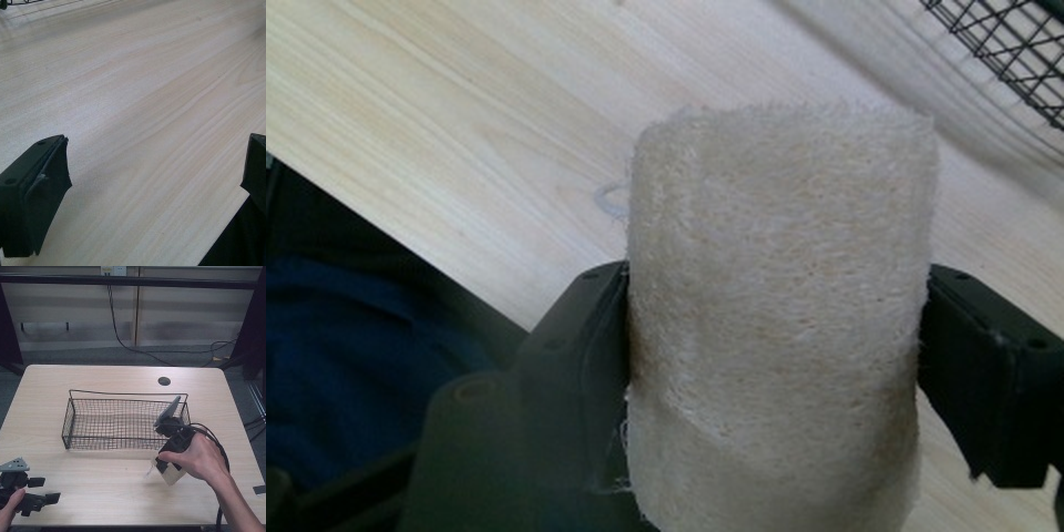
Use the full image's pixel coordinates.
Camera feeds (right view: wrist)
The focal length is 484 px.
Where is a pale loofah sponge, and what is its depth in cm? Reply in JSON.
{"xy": [779, 309], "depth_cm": 7.4}
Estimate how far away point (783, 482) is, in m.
0.08
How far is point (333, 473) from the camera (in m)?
0.28
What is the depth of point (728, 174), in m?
0.07
